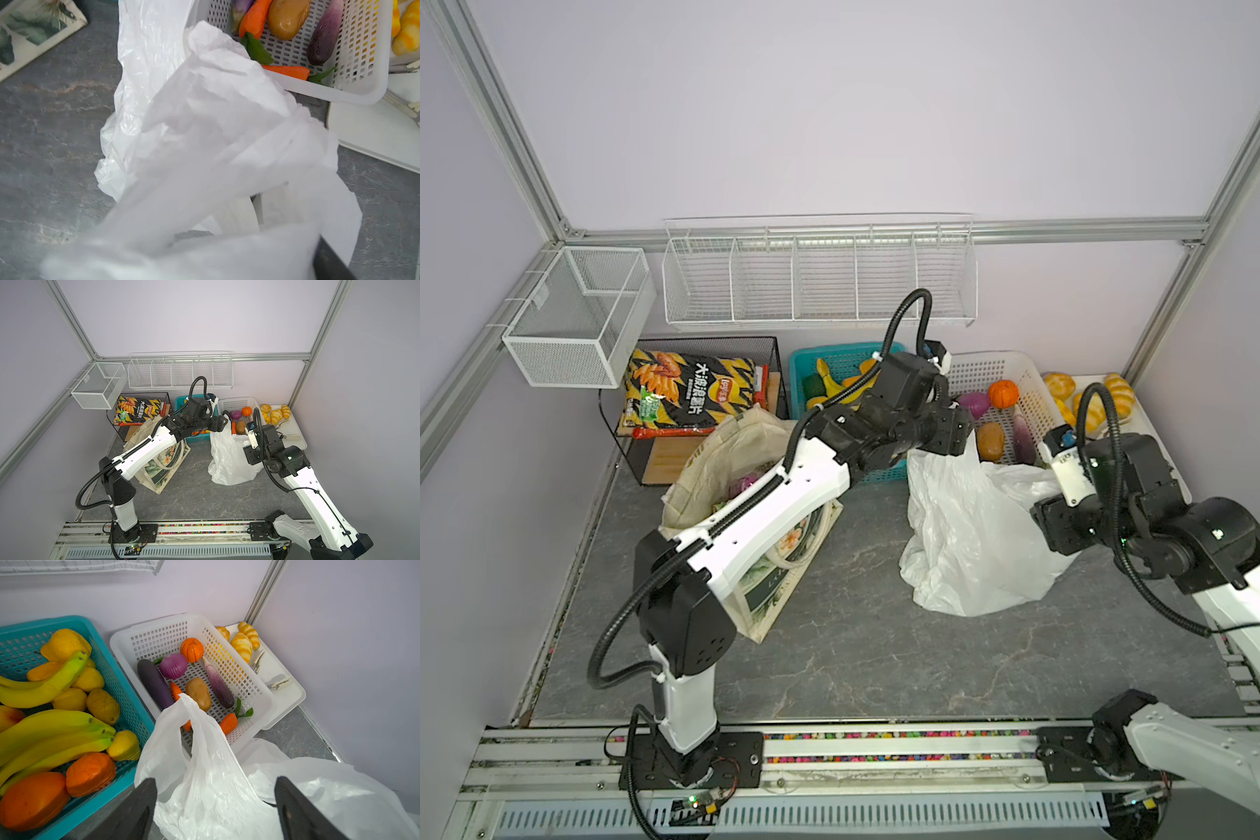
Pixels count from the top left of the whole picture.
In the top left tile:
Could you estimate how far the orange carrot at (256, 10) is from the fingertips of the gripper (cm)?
roughly 35.6 cm
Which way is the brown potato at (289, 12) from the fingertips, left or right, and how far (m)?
right: 0.090 m
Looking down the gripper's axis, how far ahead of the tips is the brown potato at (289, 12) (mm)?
roughly 333 mm
